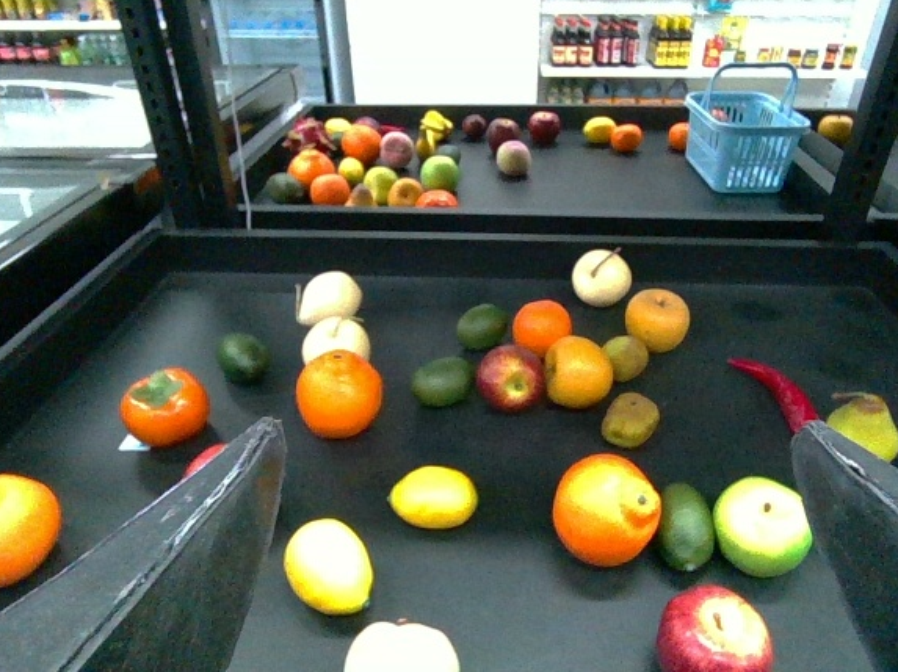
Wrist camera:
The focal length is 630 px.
Query: longest dimension the lemon at <433, 497>
Answer in a sentence.
Result: Measured end to end, the lemon at <433, 497> is approximately 88 mm.
Query: Estimate the dark green fruit at <684, 523>'s real width, not how big it looks in the image. Answer in a sentence.
Result: The real width of the dark green fruit at <684, 523> is roughly 46 mm.
Query: I'd like to know which is nearer the camera: the red apple at <713, 635> or the lemon at <433, 497>. Answer in a sentence.
Result: Of the red apple at <713, 635> and the lemon at <433, 497>, the shallower in depth is the red apple.
Query: What distance separates the lemon at <433, 497> from the green apple at <762, 523>? Answer in a sentence.
Result: The estimated distance from the green apple at <762, 523> to the lemon at <433, 497> is 294 mm.
Query: Length of the dark green fruit at <684, 523> (longest side)? Answer in a sentence.
Result: The true length of the dark green fruit at <684, 523>, not its pixel size, is 77 mm.
Query: Which of the red chili at <773, 389> and the green apple at <762, 523> is at the front, depth-wise? Answer in a sentence.
Result: When the red chili at <773, 389> and the green apple at <762, 523> are compared by distance to the camera, the closer is the green apple.
Query: What does the paler yellow oval fruit at <328, 566> measure across? Answer in a sentence.
Result: The estimated width of the paler yellow oval fruit at <328, 566> is 74 mm.
